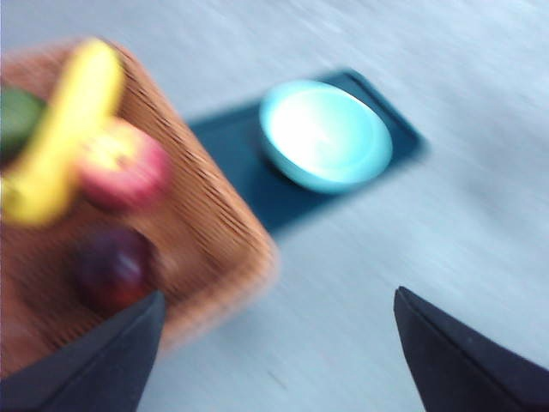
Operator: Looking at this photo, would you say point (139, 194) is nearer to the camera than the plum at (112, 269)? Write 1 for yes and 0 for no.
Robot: 0
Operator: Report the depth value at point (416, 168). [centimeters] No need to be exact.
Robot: Its depth is about 46 centimeters.
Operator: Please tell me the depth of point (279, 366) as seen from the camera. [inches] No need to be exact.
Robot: It's 12 inches away.
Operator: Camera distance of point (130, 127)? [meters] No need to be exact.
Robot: Point (130, 127) sits about 0.31 meters away.
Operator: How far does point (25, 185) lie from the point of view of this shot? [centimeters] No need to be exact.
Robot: 27 centimeters.
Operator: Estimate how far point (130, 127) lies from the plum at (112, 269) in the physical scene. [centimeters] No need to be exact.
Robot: 12 centimeters
